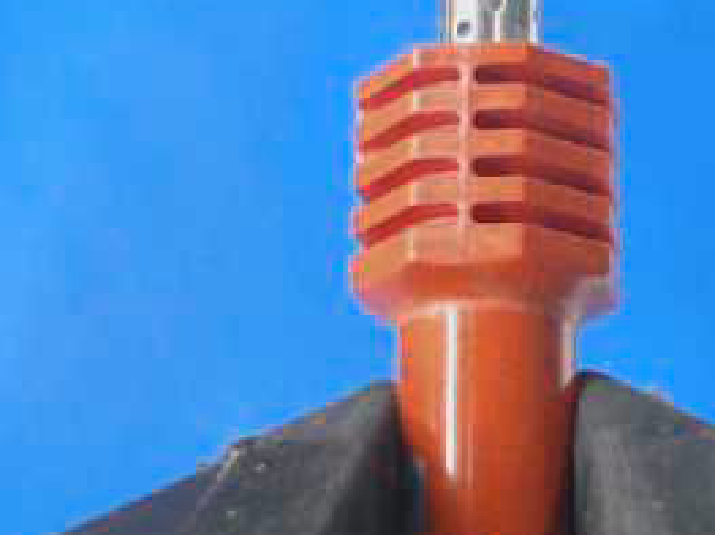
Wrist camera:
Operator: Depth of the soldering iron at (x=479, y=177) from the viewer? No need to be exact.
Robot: The soldering iron at (x=479, y=177) sits about 15cm away.
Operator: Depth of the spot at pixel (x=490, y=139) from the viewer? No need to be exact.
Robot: The spot at pixel (x=490, y=139) sits about 15cm away.
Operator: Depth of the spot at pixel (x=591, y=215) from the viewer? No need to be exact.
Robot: The spot at pixel (x=591, y=215) sits about 15cm away.
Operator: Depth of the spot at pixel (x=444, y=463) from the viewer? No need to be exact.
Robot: The spot at pixel (x=444, y=463) sits about 15cm away.
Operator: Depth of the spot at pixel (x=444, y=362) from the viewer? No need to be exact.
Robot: The spot at pixel (x=444, y=362) sits about 15cm away.
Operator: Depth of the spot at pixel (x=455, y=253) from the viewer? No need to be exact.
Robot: The spot at pixel (x=455, y=253) sits about 15cm away.
